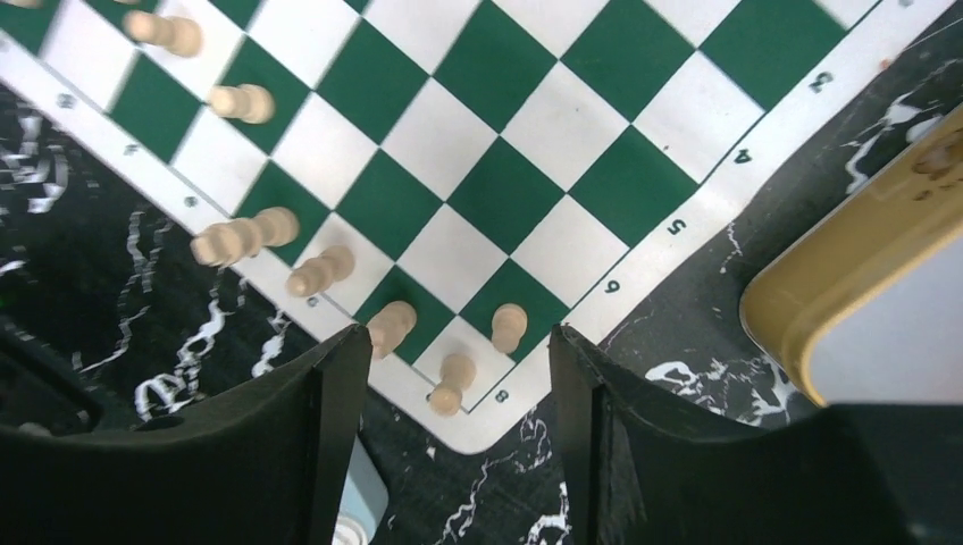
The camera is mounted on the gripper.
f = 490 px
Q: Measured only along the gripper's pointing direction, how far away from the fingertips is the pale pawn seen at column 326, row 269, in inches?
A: About 2.1 inches.
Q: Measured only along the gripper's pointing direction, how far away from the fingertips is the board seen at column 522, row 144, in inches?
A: About 3.5 inches.
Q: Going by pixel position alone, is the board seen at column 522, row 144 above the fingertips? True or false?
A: True.
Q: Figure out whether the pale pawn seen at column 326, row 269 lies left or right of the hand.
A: That's left.
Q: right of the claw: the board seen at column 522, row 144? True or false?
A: True
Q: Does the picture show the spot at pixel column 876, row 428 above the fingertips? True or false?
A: False.
